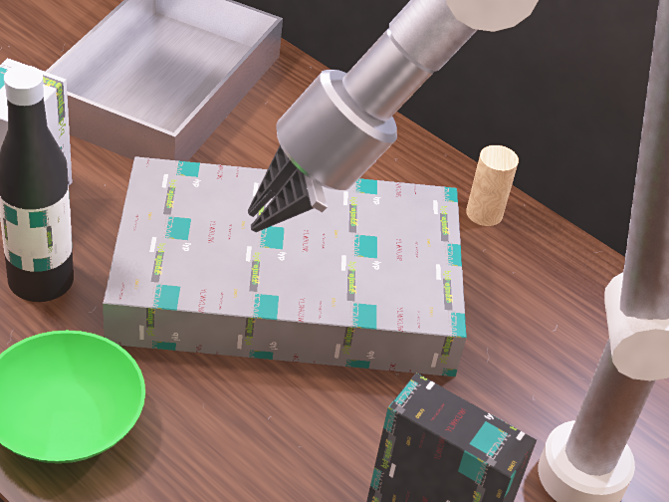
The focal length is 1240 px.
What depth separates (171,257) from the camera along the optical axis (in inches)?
43.18

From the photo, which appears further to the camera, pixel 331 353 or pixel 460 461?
pixel 331 353

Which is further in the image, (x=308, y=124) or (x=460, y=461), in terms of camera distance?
(x=460, y=461)

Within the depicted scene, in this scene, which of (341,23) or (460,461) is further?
(341,23)

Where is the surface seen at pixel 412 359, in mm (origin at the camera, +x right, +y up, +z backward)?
(68, -95, -1090)

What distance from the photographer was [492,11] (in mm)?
749

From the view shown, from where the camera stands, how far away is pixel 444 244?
114.6cm

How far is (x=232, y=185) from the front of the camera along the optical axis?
1.172 meters

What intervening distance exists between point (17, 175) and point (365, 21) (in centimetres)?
65.9

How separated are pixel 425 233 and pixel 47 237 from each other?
34.4 centimetres

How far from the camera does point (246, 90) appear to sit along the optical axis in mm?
1354

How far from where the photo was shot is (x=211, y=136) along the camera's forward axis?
4.272ft

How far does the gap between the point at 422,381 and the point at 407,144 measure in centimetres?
48.0

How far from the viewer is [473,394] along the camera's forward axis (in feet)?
3.591

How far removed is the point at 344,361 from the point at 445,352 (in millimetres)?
89

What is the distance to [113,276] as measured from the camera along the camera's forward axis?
3.521ft

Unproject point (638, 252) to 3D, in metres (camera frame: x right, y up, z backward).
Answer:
(0.204, -0.001, -0.838)
